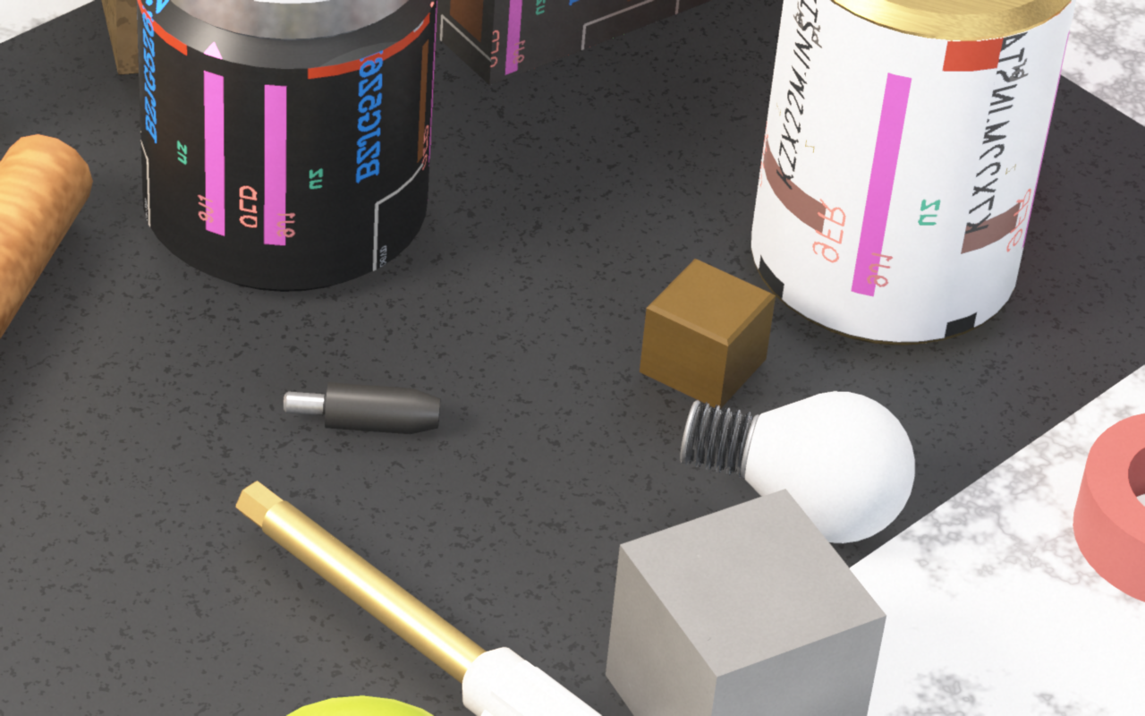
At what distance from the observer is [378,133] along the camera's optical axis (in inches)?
32.26

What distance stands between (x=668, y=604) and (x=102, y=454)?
0.553ft

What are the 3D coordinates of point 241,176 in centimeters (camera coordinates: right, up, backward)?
(-8.6, 4.7, -81.8)

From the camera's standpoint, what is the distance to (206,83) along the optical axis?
2.631 ft

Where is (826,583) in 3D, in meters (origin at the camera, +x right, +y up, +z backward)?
(0.058, -0.051, -0.722)

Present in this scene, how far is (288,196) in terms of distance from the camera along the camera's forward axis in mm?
821

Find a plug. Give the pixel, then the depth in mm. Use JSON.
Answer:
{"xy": [368, 408], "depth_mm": 805}

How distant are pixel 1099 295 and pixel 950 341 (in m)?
0.049

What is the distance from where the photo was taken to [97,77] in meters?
0.915

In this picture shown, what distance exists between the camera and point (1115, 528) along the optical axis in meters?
0.781

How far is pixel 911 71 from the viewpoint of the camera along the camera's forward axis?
2.578 ft

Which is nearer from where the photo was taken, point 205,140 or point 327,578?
point 327,578

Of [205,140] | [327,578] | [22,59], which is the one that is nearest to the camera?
[327,578]

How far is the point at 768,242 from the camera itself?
33.56 inches

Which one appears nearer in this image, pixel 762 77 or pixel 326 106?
pixel 326 106

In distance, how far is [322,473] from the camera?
801 mm

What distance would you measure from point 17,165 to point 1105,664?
1.032ft

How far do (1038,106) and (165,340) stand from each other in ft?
0.774

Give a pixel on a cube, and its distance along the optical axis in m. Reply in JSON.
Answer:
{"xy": [742, 618], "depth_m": 0.712}
